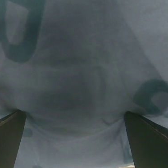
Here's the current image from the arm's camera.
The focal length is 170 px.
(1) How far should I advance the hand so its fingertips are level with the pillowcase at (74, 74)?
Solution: 1.2 cm more.
